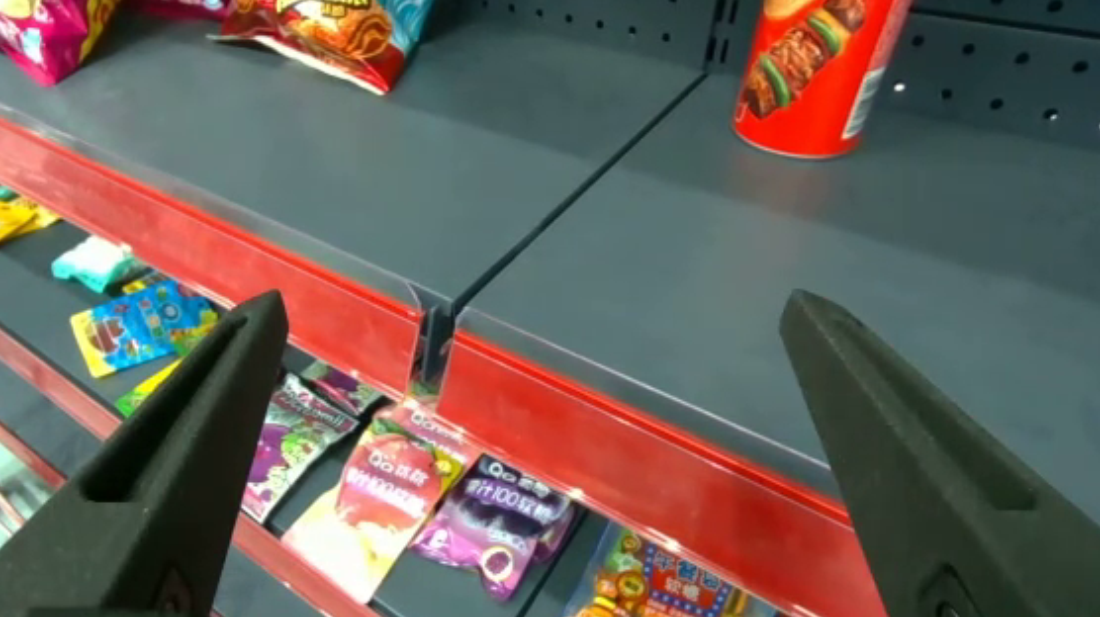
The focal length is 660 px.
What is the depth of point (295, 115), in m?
0.391
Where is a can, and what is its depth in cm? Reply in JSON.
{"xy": [827, 30], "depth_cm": 30.4}
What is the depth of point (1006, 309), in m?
0.259
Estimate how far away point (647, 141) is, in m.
0.361
